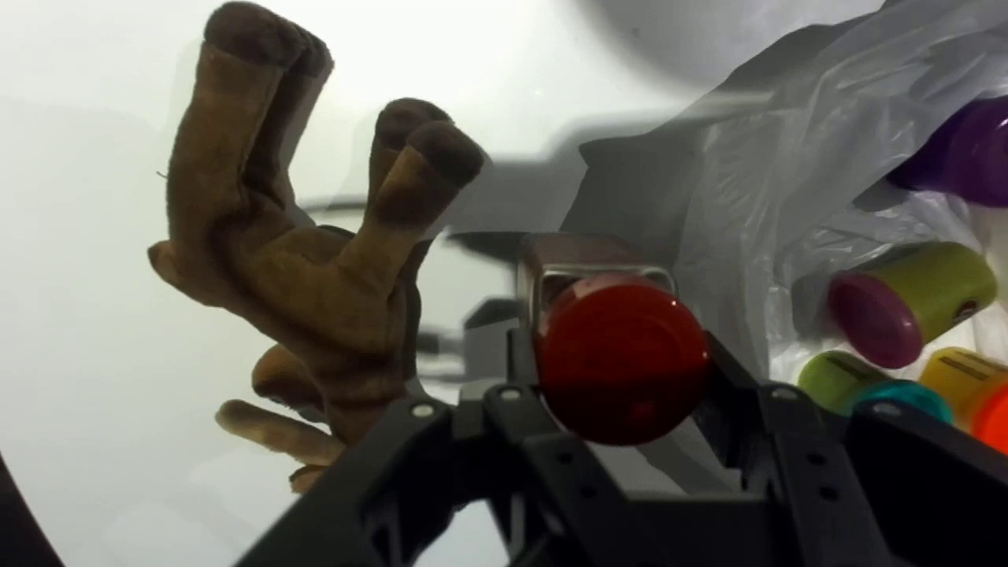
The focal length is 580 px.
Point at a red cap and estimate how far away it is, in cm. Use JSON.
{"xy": [624, 357], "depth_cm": 14.9}
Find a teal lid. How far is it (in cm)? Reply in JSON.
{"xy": [925, 394], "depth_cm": 26.0}
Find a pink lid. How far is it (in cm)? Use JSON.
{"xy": [872, 316], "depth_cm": 27.5}
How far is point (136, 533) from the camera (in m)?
0.333
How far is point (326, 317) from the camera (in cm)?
23.6
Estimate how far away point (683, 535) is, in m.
0.088
